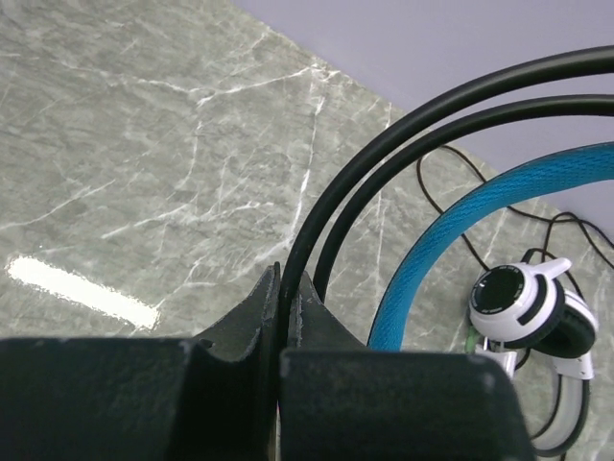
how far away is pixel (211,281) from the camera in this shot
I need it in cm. 36.1 cm
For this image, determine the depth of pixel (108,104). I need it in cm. 37.4 cm
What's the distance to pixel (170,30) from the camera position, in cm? 42.8 cm
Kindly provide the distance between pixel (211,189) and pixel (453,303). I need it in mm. 320 mm
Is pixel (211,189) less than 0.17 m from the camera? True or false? false
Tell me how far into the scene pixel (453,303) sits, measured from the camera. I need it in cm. 46.4 cm
